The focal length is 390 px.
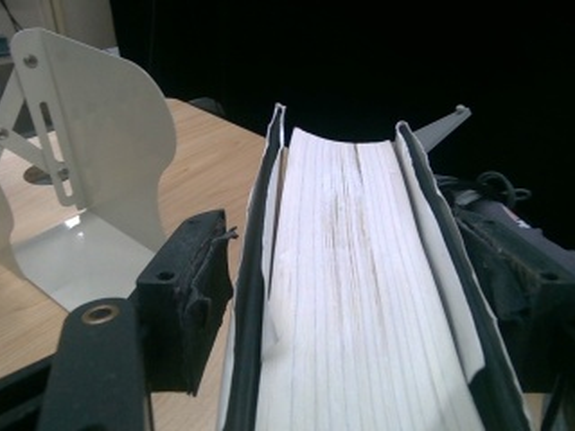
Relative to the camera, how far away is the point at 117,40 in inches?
55.06

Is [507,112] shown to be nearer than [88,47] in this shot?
No

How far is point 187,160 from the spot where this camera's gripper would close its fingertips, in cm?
41.7

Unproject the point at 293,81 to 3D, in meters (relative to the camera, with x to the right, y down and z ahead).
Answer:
(0.020, -0.436, 1.264)

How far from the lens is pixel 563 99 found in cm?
65.9

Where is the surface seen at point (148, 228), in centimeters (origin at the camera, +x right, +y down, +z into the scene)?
(-12.3, 1.2, 34.4)

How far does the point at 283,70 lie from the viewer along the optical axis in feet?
4.267

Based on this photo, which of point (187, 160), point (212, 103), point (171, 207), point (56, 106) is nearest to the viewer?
point (56, 106)

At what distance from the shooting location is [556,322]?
0.069m

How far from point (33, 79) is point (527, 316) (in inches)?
14.01

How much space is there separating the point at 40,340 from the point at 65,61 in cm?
20.6

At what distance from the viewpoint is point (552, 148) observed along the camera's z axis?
0.699 meters

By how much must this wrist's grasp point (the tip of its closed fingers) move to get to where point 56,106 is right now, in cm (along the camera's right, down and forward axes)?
(-20.5, -9.7, 21.2)

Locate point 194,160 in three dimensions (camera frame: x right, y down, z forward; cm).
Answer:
(-11.9, -7.0, 50.0)

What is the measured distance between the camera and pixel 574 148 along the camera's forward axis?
2.213 ft

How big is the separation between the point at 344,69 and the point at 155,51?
29.77 inches

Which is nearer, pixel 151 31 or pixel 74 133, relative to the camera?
pixel 74 133

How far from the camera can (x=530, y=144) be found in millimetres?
722

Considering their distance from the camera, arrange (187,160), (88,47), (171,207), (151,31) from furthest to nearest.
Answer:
(151,31)
(187,160)
(171,207)
(88,47)

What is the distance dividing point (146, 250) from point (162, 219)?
5.1 centimetres

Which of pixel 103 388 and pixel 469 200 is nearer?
pixel 103 388

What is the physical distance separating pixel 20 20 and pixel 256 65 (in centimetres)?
81.3

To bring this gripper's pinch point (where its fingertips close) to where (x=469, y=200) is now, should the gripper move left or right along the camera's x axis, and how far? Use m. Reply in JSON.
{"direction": "right", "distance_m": 0.126}

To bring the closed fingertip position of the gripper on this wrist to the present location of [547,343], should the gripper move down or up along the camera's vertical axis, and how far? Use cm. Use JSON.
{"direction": "down", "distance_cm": 1.7}

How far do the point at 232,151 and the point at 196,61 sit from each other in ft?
4.004

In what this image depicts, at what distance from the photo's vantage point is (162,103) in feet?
0.850

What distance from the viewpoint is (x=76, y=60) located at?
0.937ft
